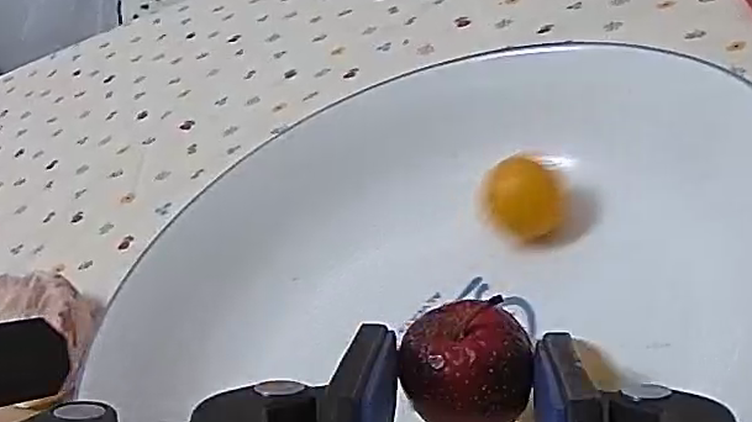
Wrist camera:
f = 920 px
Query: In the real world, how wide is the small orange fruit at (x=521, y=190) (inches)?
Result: 1.0 in
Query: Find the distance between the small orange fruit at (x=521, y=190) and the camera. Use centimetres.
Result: 26.7 cm
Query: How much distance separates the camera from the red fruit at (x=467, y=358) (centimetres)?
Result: 13.1 cm
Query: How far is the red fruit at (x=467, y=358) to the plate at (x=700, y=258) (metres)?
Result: 0.123 m
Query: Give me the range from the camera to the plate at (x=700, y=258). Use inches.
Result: 9.4 in
